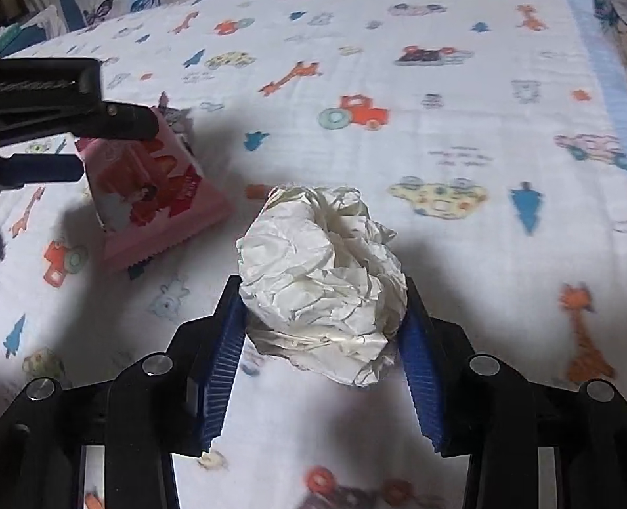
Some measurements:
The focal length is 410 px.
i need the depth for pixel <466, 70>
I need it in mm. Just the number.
250
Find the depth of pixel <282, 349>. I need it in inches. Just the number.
4
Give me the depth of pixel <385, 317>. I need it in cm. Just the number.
10
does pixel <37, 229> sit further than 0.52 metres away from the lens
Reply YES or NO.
NO
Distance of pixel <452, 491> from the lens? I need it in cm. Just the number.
13
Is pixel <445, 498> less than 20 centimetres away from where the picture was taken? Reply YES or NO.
YES
